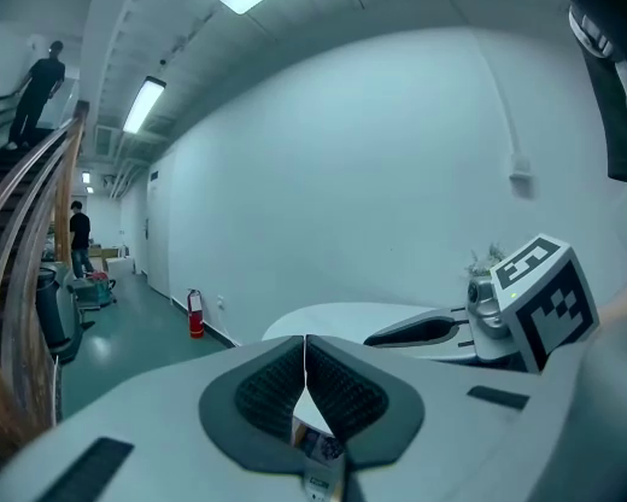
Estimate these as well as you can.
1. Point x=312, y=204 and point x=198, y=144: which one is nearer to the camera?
point x=312, y=204
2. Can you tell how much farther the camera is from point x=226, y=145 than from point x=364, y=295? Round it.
0.5m
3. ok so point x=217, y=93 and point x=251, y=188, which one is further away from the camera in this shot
point x=217, y=93
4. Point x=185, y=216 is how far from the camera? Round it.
1.7m
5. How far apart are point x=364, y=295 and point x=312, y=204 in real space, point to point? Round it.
0.5m
